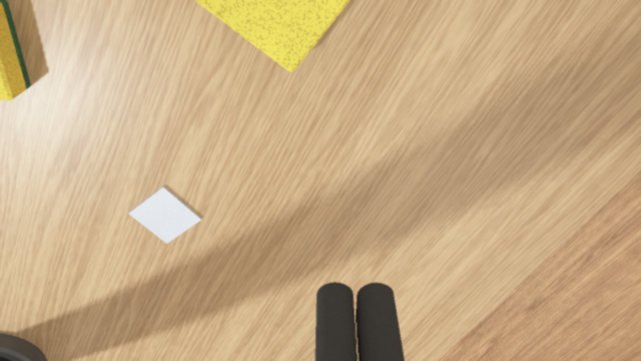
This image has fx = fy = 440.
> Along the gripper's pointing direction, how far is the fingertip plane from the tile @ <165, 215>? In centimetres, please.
About 22.5 cm
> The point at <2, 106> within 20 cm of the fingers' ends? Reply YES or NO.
NO
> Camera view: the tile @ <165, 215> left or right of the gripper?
Left
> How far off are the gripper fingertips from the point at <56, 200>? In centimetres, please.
About 36.7 cm
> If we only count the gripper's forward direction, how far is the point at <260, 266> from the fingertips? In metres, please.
About 0.230 m
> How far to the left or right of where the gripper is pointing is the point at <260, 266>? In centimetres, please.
Left: 7.6 cm
